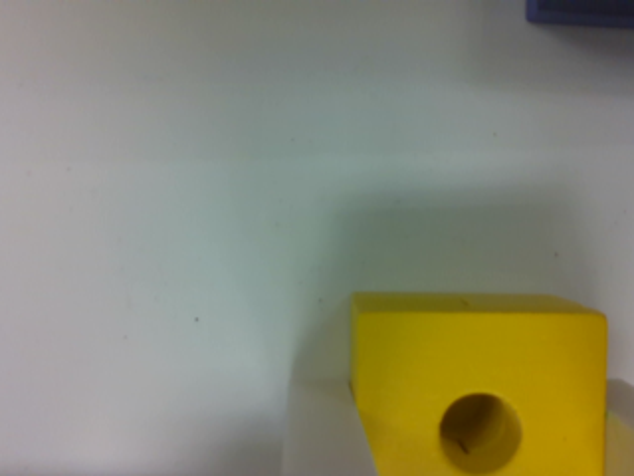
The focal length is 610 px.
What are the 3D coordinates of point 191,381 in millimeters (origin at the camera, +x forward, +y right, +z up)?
(151, -32, -36)

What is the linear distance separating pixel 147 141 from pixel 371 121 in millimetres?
55

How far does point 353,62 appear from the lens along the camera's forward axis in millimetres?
150

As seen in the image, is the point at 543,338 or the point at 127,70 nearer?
the point at 543,338

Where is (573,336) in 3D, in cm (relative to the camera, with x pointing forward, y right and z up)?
(12.4, 5.2, -2.0)

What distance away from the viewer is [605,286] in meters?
0.156

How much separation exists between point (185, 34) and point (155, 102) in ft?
0.058

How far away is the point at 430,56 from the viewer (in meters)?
0.151

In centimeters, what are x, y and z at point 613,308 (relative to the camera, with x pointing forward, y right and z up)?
(15.6, 7.5, -1.8)

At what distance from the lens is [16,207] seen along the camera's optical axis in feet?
0.484

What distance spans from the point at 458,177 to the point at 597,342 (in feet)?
0.166

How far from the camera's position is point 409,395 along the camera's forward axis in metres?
0.124

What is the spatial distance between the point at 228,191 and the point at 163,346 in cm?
4.1

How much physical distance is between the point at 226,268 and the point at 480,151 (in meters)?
0.070

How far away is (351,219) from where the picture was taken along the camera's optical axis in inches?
5.97

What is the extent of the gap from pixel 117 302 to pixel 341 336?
0.056m

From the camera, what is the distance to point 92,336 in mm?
149

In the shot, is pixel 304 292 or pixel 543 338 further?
pixel 304 292

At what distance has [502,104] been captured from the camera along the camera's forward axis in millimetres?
153

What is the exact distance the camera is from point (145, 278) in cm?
15.0
